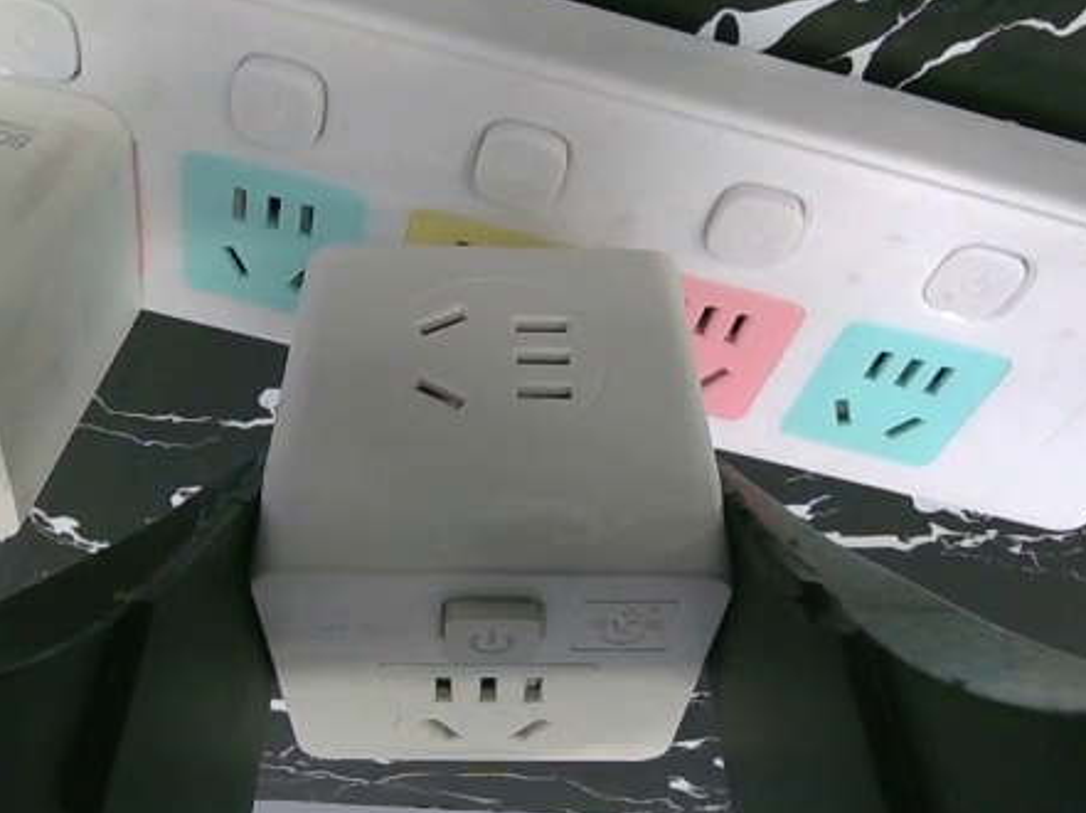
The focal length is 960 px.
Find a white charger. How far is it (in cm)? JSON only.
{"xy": [493, 580], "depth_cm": 11.3}
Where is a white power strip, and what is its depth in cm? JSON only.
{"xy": [954, 309], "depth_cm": 17.4}
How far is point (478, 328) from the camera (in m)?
0.14
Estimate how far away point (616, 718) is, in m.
0.14
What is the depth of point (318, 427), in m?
0.12
